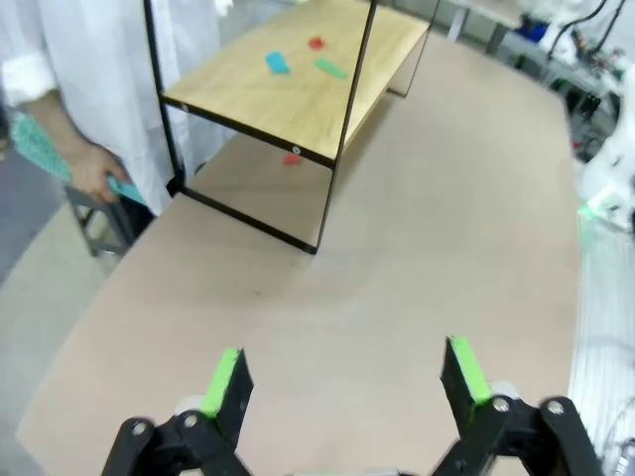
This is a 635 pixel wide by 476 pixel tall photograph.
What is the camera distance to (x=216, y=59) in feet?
1.192

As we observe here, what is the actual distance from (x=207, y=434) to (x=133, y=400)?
30.3 centimetres

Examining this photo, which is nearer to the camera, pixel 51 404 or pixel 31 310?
pixel 51 404

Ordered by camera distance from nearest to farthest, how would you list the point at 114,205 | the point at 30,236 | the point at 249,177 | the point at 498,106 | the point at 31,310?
the point at 249,177
the point at 498,106
the point at 114,205
the point at 31,310
the point at 30,236

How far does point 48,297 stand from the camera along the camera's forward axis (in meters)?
1.159

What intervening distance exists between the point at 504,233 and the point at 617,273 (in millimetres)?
499

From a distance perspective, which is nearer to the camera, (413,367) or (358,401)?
(358,401)

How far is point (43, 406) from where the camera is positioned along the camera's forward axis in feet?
0.944

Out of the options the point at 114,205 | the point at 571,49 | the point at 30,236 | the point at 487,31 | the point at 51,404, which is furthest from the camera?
the point at 487,31

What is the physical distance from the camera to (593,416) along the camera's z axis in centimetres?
48.4

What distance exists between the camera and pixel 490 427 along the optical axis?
8.1 centimetres

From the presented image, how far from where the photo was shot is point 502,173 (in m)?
0.565

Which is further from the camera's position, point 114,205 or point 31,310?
point 31,310

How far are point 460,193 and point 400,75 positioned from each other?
1.035ft

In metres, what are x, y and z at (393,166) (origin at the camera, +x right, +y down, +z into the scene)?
(0.107, -0.119, 0.531)

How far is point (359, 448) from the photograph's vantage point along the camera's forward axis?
323 millimetres

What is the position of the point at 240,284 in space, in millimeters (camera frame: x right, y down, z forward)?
(-94, 45, 402)

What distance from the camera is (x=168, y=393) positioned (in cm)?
32.7

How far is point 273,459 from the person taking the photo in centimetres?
30.8

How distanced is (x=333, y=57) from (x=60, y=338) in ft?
4.511

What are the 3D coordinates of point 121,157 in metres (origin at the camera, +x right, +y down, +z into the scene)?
(-0.343, -0.149, 0.537)

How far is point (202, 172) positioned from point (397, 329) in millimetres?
333

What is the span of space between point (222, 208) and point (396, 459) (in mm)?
359
